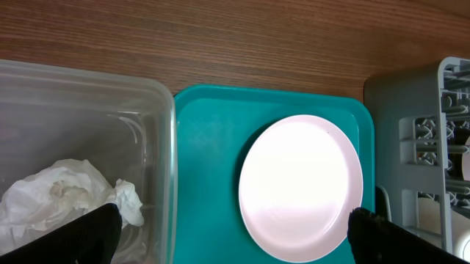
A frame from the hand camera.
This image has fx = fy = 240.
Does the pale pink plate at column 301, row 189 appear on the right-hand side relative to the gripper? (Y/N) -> Y
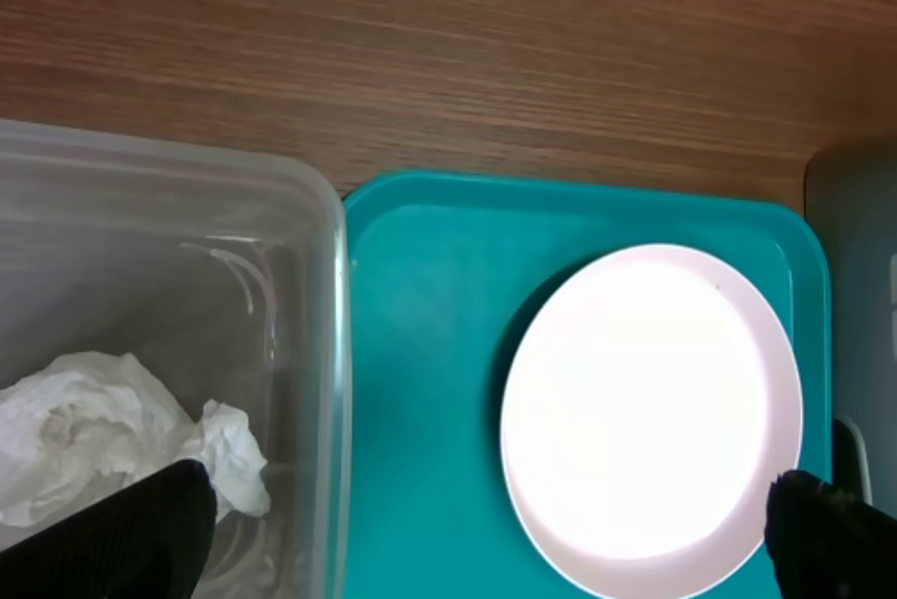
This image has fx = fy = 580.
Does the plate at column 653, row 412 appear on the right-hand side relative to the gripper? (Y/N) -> Y
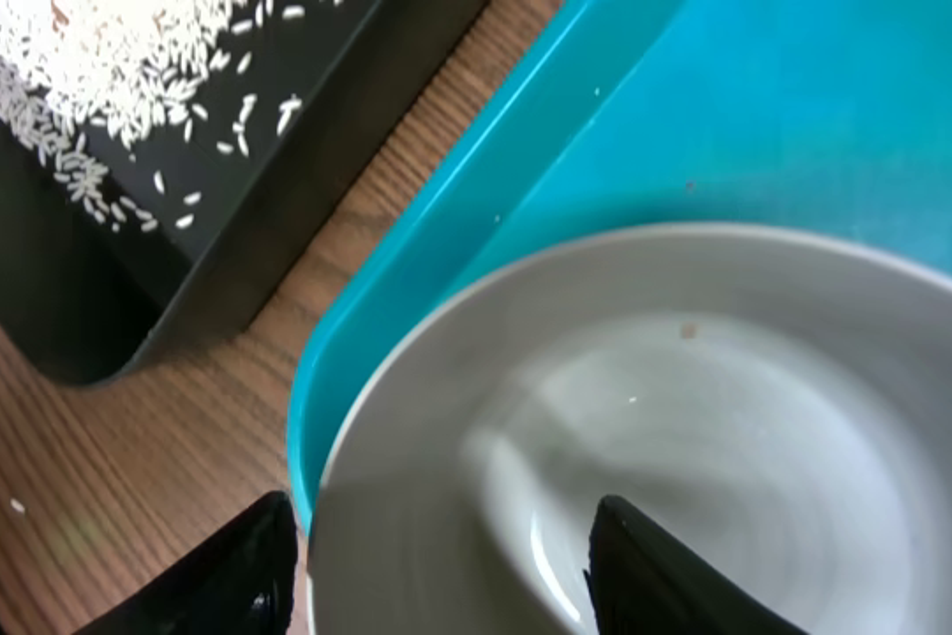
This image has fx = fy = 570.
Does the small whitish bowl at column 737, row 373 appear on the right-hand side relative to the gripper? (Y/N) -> Y
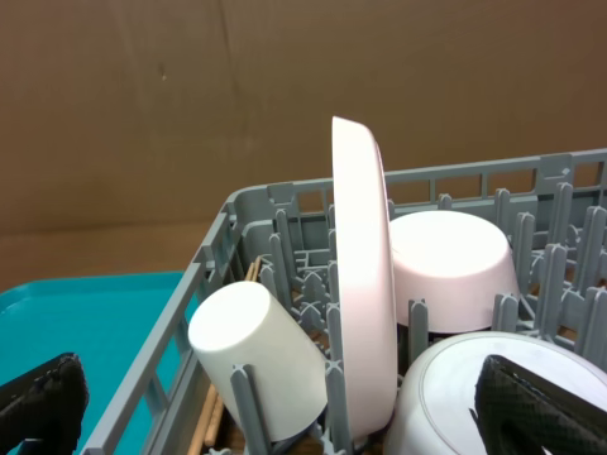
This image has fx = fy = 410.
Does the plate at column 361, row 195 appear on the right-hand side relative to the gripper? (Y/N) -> Y
